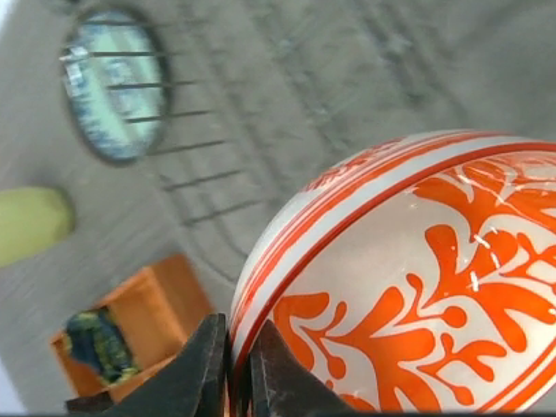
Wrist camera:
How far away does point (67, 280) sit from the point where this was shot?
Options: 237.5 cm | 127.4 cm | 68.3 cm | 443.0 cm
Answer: 68.3 cm
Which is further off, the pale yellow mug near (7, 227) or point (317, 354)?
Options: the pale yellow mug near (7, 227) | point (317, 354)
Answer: the pale yellow mug near (7, 227)
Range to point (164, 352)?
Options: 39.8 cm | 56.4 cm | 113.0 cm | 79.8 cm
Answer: 56.4 cm
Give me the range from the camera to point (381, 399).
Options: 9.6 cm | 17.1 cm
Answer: 17.1 cm
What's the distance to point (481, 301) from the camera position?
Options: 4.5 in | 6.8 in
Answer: 6.8 in
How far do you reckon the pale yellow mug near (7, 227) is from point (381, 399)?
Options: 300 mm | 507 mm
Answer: 507 mm
